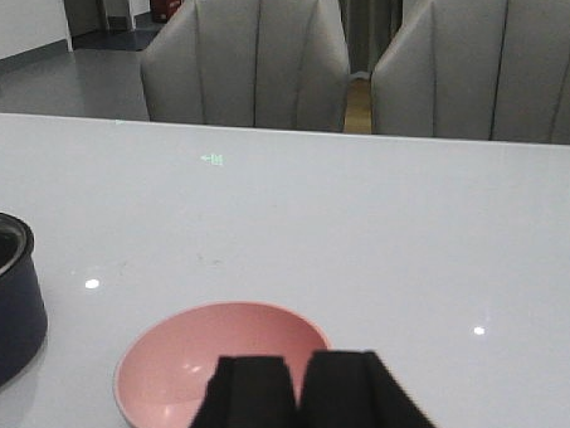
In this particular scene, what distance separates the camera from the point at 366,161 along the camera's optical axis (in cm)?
83.9

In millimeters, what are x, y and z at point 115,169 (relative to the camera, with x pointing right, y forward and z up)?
(-229, 838, 60)

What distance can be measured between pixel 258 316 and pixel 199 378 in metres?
0.058

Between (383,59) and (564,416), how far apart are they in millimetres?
938

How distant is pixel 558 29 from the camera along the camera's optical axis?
119.1 cm

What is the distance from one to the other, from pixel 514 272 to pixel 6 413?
0.438 meters

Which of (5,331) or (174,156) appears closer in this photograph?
(5,331)

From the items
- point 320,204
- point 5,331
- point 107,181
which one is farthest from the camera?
point 107,181

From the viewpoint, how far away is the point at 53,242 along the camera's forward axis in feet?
2.149

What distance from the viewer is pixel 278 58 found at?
1.408 metres

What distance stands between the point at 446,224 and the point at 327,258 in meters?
0.147

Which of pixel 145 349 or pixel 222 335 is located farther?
pixel 222 335

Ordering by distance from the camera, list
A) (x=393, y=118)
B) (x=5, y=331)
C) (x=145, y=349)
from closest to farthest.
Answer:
(x=145, y=349)
(x=5, y=331)
(x=393, y=118)

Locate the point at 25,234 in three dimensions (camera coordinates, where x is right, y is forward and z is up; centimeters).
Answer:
(-19.8, 47.6, -1.6)

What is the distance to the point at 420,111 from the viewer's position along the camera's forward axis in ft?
4.164

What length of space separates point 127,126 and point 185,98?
0.460 metres

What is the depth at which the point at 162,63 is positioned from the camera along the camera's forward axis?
1.400 metres

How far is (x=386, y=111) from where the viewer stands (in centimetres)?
124.1

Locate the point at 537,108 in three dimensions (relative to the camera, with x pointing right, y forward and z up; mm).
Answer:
(494, 1227, 205)

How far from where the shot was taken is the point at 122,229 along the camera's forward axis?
675mm

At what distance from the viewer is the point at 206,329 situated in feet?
1.418

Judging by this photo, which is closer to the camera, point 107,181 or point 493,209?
point 493,209

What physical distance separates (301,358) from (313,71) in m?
0.999
